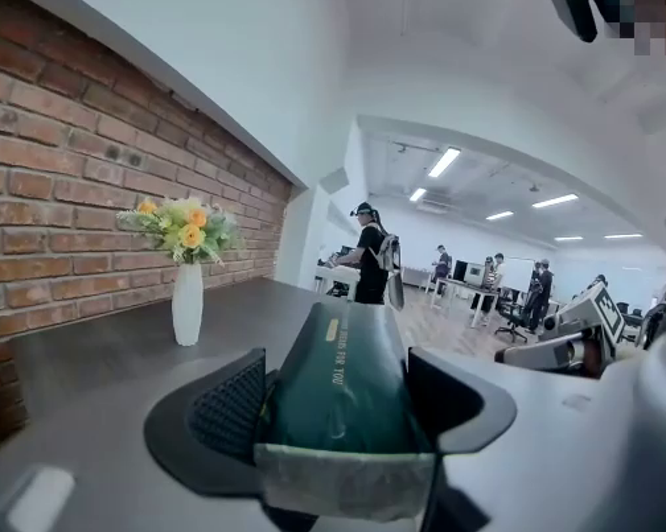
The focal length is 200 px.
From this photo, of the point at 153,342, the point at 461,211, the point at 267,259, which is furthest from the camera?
the point at 461,211

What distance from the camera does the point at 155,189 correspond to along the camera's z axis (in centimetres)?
45.6

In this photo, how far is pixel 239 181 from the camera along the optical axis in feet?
2.705

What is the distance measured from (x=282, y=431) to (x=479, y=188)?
5280mm

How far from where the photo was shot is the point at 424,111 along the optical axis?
47.45 inches

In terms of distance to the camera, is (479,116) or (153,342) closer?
(153,342)

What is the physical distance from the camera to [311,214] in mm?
1331

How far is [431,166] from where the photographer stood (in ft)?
11.393

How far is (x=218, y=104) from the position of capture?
1.447 ft

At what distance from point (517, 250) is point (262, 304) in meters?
6.571

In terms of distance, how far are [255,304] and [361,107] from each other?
62.60 inches

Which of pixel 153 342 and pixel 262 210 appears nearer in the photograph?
pixel 153 342

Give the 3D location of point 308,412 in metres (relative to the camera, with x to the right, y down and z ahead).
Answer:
(-0.011, 0.066, 0.078)

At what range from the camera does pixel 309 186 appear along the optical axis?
4.294ft

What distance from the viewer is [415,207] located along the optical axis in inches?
195.11

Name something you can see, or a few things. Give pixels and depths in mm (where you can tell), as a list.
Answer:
- brick wall (29,202)
- packet (338,374): 98 mm

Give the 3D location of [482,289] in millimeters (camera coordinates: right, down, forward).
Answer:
(2901, 480, 3329)

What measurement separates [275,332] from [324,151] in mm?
1237
